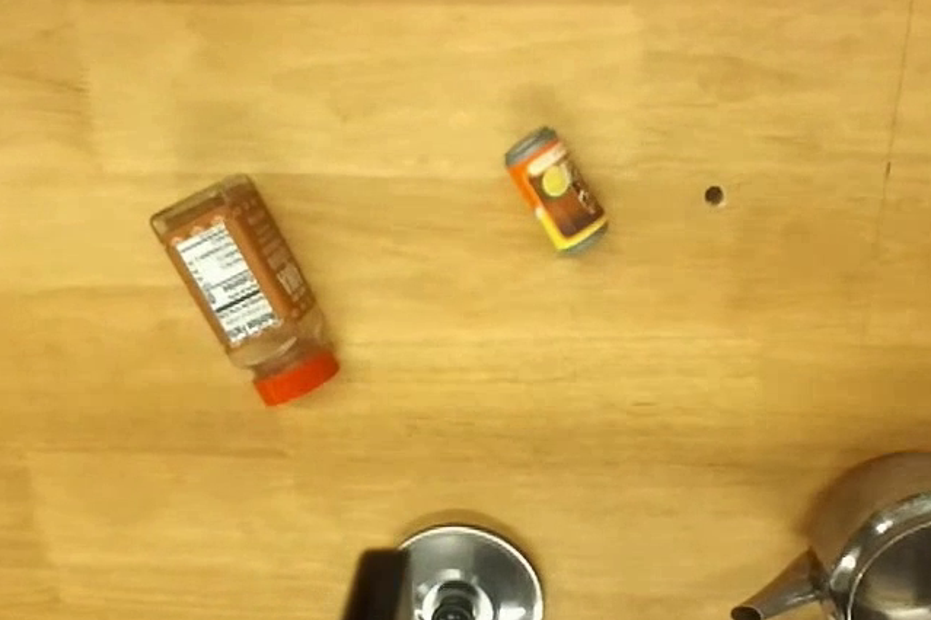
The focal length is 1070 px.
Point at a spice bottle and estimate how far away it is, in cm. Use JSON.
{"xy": [239, 281], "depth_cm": 50.8}
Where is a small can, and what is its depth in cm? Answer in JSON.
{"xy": [555, 189], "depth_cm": 49.3}
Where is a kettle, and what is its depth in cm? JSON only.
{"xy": [896, 489], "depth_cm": 52.4}
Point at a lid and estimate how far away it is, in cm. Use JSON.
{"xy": [491, 614], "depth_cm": 60.4}
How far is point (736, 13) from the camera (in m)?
0.483
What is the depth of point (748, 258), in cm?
52.8
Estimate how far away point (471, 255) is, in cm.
53.8
